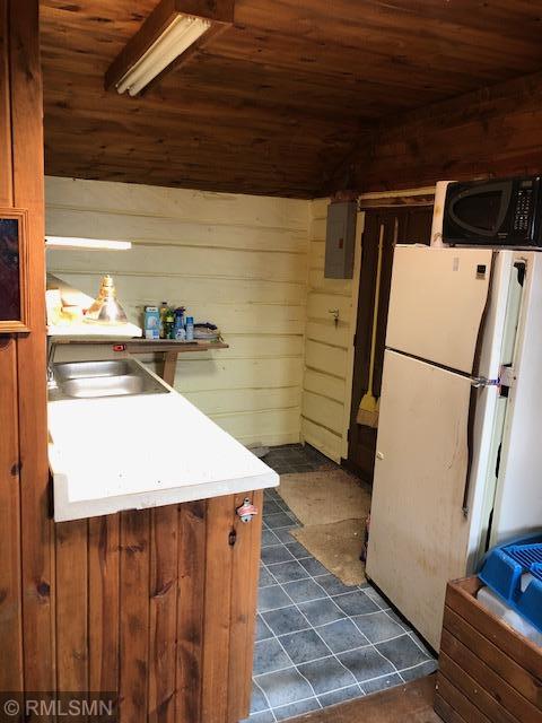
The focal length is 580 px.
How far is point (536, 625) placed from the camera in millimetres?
1869

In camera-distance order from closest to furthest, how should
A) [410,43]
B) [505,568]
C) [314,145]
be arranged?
[505,568]
[410,43]
[314,145]

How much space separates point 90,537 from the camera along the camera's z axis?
5.59 feet

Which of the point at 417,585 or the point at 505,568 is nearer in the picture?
the point at 505,568

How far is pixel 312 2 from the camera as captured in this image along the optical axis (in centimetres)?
223

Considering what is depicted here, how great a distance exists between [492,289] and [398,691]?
5.23ft

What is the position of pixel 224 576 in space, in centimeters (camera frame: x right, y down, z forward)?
(-15, 69, 189)

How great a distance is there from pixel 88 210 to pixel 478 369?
2919 mm

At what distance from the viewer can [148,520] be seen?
1.76 meters

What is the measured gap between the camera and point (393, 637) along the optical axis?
2602 mm

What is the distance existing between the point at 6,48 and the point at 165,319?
2.88 meters

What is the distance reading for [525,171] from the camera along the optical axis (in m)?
2.79

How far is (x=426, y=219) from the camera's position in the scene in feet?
11.6

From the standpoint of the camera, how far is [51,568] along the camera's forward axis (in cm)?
168

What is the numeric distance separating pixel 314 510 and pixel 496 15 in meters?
2.82

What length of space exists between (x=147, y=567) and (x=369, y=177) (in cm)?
310

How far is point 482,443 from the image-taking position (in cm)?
221

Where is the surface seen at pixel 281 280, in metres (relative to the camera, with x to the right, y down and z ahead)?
(0.09, -0.65, 4.71)

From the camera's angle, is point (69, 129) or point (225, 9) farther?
point (69, 129)

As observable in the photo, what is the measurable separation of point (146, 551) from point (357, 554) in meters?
1.80

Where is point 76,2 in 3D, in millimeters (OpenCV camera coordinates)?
(-762, -1402, 2287)

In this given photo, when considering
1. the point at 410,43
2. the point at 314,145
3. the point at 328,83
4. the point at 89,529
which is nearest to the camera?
the point at 89,529

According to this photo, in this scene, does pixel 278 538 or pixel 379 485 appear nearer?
pixel 379 485
